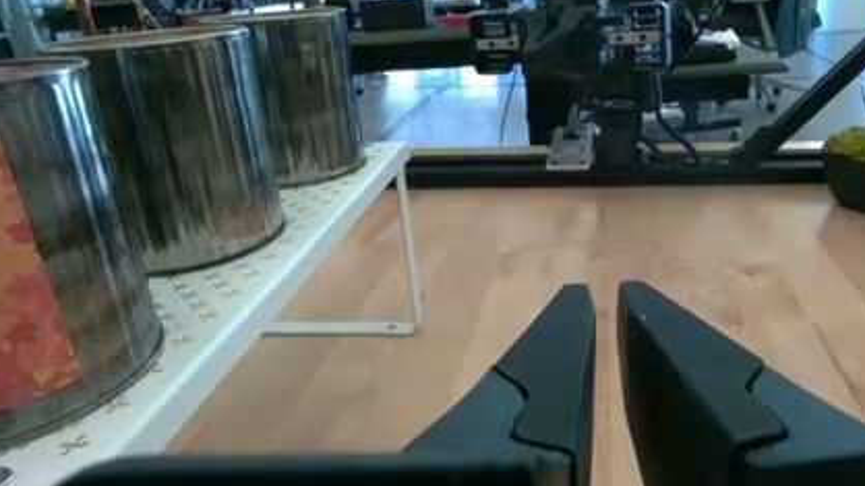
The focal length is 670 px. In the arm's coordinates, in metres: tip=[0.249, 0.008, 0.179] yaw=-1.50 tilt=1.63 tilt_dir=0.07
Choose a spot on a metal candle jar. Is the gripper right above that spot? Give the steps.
Metal candle jar: pixel (13, 317)
Spot straight below the gripper: below the image
Offset right in the image ≈ -0.137 m
Offset up in the image ≈ 0.044 m
Image right, in the arm's axes = (cos(yaw), sin(yaw)) = (cos(-1.50), sin(-1.50)) = (0.071, -0.997)
Image up, in the arm's axes = (-sin(yaw), cos(yaw)) = (0.997, 0.071)
Move = offset right × image right + offset up × image up = -0.137 × (0.071, -0.997) + 0.044 × (0.997, 0.071) = (0.034, 0.140) m
Target = tip + move = (0.249, 0.008) + (0.034, 0.140) = (0.283, 0.148) m
Distance to move = √(0.034² + 0.140²) = 0.144 m
Lined up (within 0.02 m)? 0.144 ≥ 0.02, so no
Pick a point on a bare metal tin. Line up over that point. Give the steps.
Bare metal tin: pixel (303, 48)
Spot straight below the gripper: below the image
Offset right in the image ≈ -0.129 m
Offset up in the image ≈ 0.248 m
Image right, in the arm's axes = (cos(yaw), sin(yaw)) = (cos(-1.50), sin(-1.50)) = (0.071, -0.997)
Image up, in the arm's axes = (-sin(yaw), cos(yaw)) = (0.997, 0.071)
Move = offset right × image right + offset up × image up = -0.129 × (0.071, -0.997) + 0.248 × (0.997, 0.071) = (0.238, 0.146) m
Target = tip + move = (0.249, 0.008) + (0.238, 0.146) = (0.487, 0.154) m
Distance to move = √(0.238² + 0.146²) = 0.279 m
Lined up already (within 0.02 m)? 0.279 ≥ 0.02, so no
